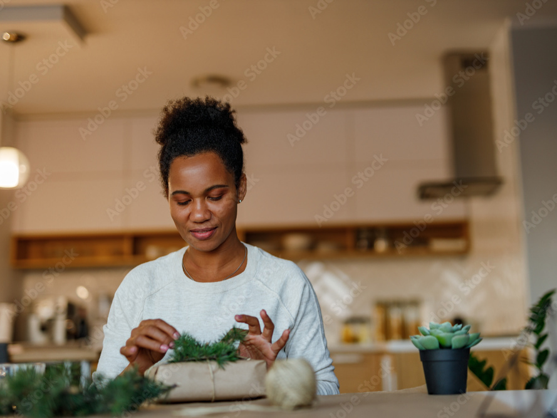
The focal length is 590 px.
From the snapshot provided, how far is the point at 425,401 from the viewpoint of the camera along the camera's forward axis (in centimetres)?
97

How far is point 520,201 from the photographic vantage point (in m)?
3.36

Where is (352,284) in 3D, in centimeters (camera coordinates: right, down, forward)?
(61, 62, 487)

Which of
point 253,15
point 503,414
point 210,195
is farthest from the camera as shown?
point 253,15

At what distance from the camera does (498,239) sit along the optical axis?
12.4 feet

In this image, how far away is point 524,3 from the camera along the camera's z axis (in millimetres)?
3336

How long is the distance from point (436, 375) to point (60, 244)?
4.47 meters

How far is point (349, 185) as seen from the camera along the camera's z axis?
15.5 ft

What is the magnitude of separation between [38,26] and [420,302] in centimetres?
340

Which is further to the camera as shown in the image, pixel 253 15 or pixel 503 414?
pixel 253 15

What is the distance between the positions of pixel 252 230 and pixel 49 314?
1.74m

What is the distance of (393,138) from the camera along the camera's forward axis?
4.77 metres

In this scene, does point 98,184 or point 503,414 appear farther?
point 98,184

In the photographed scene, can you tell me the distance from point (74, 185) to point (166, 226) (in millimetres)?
849

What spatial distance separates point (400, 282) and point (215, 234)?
3.71m

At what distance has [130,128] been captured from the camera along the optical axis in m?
4.91

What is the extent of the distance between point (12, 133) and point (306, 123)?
2424mm

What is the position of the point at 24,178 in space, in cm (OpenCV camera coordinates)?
(-149, -18, 347)

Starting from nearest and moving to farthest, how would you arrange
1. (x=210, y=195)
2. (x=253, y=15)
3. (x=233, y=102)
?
1. (x=210, y=195)
2. (x=253, y=15)
3. (x=233, y=102)

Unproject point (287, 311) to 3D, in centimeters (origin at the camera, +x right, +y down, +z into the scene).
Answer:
(2, 24, 139)

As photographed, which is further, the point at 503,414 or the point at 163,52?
the point at 163,52

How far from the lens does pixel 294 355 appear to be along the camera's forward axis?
53.5 inches

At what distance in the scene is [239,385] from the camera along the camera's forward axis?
0.98 meters
